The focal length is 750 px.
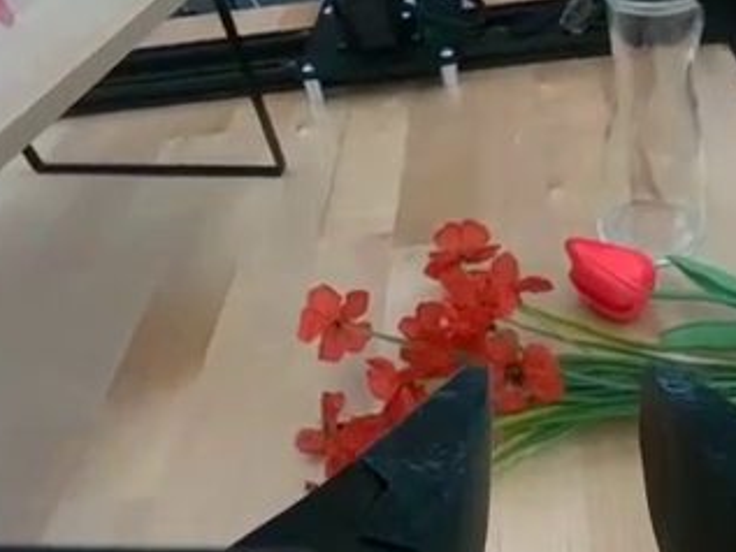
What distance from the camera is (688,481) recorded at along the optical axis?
0.255ft

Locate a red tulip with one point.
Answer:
(609, 277)

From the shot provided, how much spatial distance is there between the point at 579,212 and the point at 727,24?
221 mm

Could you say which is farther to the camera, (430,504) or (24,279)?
(24,279)

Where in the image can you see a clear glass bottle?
(655,112)

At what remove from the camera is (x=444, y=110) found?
556mm

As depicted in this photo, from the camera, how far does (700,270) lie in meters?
0.362

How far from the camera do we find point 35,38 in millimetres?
388

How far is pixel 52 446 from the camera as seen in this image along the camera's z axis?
39.1 cm

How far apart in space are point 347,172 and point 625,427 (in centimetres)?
27.1

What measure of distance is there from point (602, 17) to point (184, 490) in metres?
0.446

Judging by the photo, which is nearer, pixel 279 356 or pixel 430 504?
pixel 430 504

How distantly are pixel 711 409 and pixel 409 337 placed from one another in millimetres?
273

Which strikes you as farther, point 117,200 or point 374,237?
point 117,200

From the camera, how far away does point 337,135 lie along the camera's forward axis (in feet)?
1.827

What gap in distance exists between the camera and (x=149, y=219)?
524 millimetres

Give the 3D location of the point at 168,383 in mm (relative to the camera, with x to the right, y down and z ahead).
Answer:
(-101, 56, 406)

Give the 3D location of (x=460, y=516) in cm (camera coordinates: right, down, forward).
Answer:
(1.0, 2.5, 7.8)

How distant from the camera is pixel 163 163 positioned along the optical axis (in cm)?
57.5
